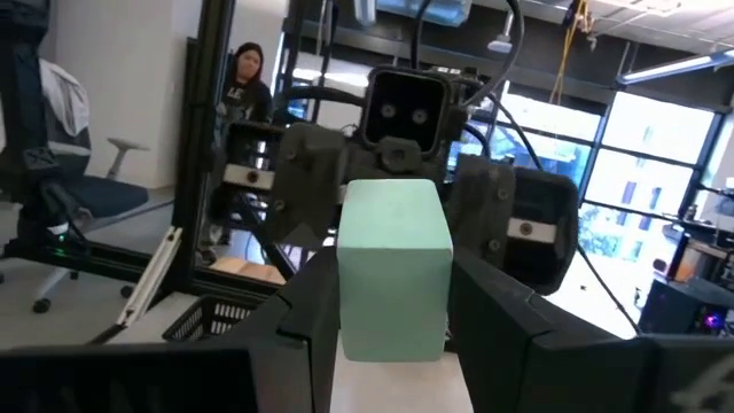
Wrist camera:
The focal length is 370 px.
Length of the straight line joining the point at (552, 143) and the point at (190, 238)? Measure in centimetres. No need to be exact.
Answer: 430 cm
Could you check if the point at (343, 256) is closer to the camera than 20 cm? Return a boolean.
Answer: True
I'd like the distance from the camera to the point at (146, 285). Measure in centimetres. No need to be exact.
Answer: 52 cm
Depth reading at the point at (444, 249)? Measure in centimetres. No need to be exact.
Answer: 9 cm
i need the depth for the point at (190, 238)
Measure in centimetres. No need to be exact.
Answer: 58 cm
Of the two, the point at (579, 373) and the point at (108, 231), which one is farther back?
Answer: The point at (108, 231)
